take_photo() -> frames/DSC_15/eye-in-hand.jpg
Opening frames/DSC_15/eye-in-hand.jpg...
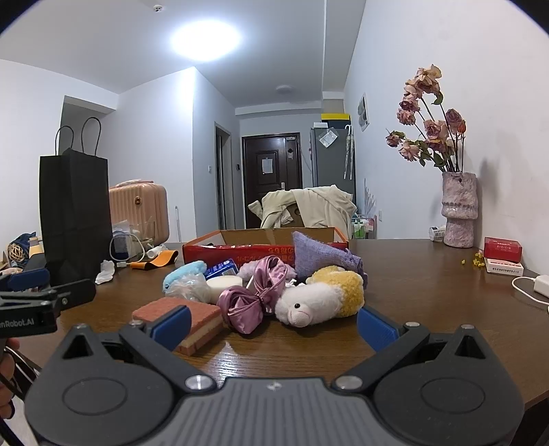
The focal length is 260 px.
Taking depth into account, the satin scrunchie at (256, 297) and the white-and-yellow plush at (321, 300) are 9 cm apart.
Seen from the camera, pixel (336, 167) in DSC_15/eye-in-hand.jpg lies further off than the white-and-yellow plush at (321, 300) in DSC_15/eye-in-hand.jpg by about 284 cm.
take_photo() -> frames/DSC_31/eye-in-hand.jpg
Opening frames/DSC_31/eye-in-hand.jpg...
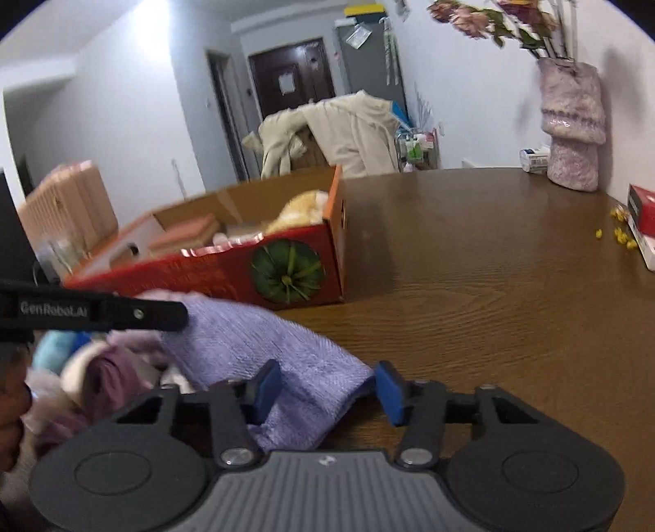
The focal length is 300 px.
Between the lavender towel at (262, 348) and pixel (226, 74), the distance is 443 cm.
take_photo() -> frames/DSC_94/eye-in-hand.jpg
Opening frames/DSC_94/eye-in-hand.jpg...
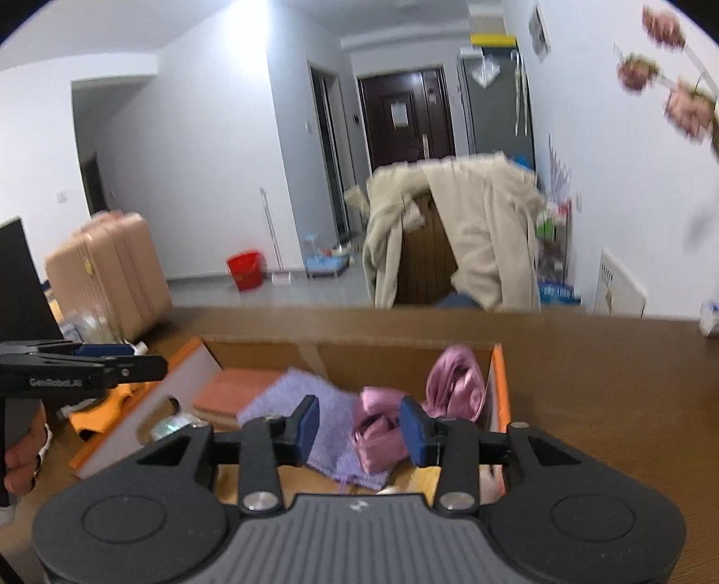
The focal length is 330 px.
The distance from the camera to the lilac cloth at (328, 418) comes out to 28 cm.
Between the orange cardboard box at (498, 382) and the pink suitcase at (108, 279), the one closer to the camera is the orange cardboard box.
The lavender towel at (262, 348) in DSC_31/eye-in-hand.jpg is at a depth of 16 cm.
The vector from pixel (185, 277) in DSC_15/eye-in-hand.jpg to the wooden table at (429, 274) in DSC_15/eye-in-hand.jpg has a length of 46 cm.
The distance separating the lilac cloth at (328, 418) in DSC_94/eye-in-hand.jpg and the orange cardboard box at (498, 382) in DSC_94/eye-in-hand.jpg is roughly 14 cm.
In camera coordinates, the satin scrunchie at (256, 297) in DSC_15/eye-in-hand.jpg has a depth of 33 cm.
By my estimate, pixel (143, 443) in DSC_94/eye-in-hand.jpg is 26 cm from the camera.
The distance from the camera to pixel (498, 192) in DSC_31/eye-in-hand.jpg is 40 cm.
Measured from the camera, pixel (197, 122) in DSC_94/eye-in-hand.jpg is 238 cm away.
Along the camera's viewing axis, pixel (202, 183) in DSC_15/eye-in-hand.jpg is 325 cm out.
